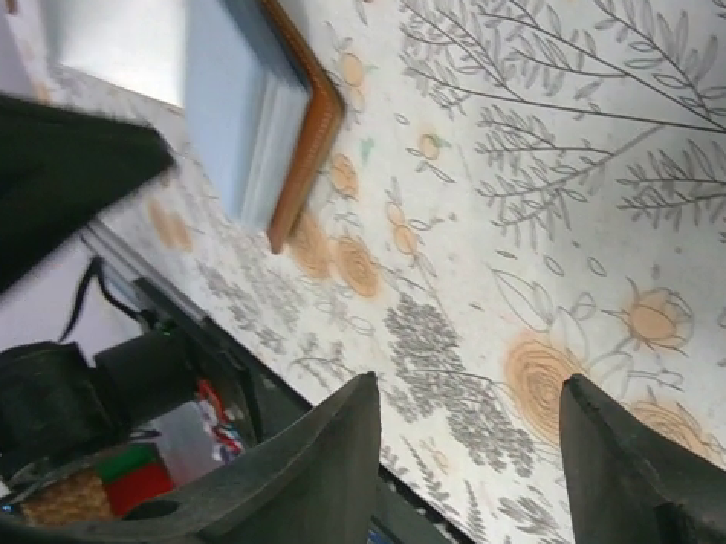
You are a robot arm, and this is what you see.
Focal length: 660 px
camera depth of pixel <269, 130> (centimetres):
26.0
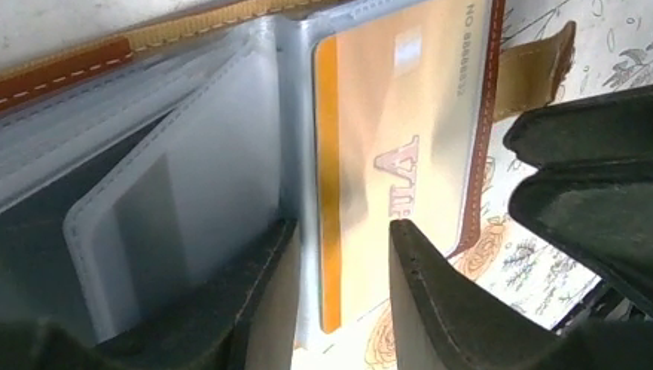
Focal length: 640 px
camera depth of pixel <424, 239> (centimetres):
12.6
